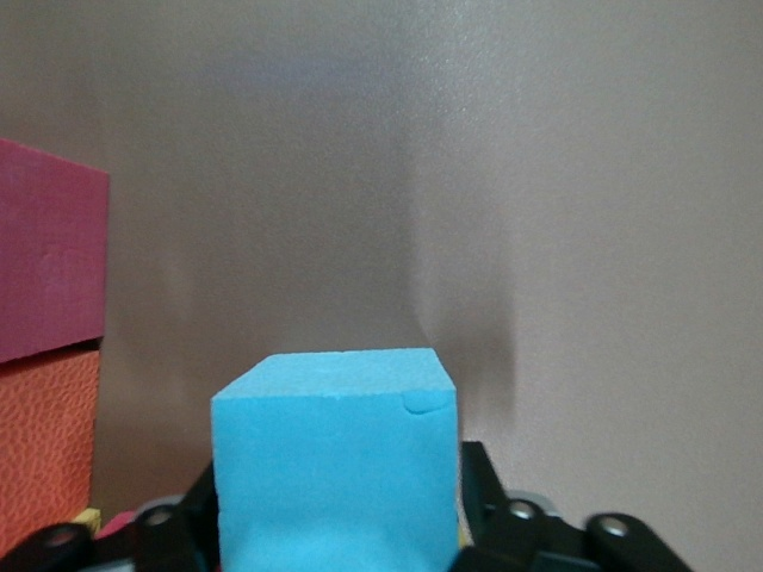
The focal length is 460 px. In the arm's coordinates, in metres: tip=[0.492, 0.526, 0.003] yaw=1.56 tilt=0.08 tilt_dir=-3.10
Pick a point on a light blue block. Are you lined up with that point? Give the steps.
Light blue block: pixel (335, 441)
Spot straight below the gripper: (354, 455)
Gap right in the image ~ 0.000 m
Gap up in the image ~ 0.027 m
Image right, in the arm's axes = (cos(yaw), sin(yaw)) = (cos(1.56), sin(1.56)) = (0.011, 1.000)
Image up, in the arm's axes = (-sin(yaw), cos(yaw)) = (-1.000, 0.011)
Move = gap right * image right + gap up * image up = 0.000 * (0.011, 1.000) + 0.027 * (-1.000, 0.011) = (-0.027, 0.000) m
Target = tip + move = (0.492, 0.526) + (-0.027, 0.000) = (0.465, 0.526) m
Distance to move = sqrt((-0.027)**2 + 0.000**2) = 0.027 m
Lined up (within 0.02 m)? 0.027 >= 0.02, so no
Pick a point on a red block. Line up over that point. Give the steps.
Red block: pixel (54, 199)
Spot straight below the gripper: (354, 455)
Gap right in the image ~ -0.089 m
Gap up in the image ~ 0.089 m
Image right, in the arm's axes = (cos(yaw), sin(yaw)) = (cos(1.56), sin(1.56)) = (0.011, 1.000)
Image up, in the arm's axes = (-sin(yaw), cos(yaw)) = (-1.000, 0.011)
Move = gap right * image right + gap up * image up = -0.089 * (0.011, 1.000) + 0.089 * (-1.000, 0.011) = (-0.090, -0.088) m
Target = tip + move = (0.492, 0.526) + (-0.090, -0.088) = (0.402, 0.438) m
Distance to move = sqrt((-0.090)**2 + (-0.088)**2) = 0.126 m
Lined up to begin with (within 0.02 m)? 0.126 >= 0.02, so no
